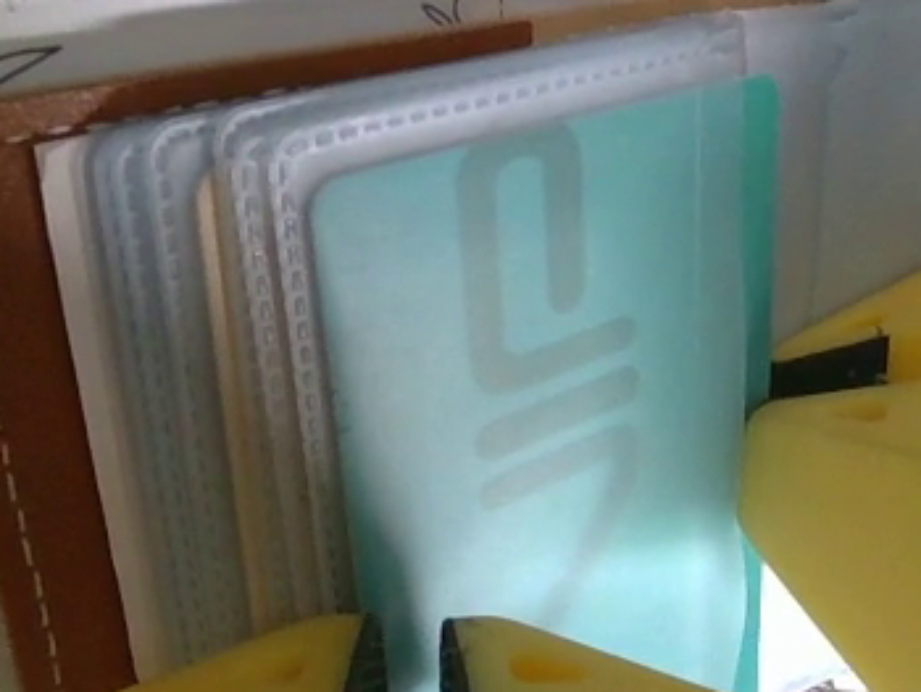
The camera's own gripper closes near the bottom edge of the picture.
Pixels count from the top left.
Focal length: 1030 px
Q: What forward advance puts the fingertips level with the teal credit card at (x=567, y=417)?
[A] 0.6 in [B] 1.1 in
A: A
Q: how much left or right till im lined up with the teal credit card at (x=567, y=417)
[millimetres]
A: 15 mm to the right
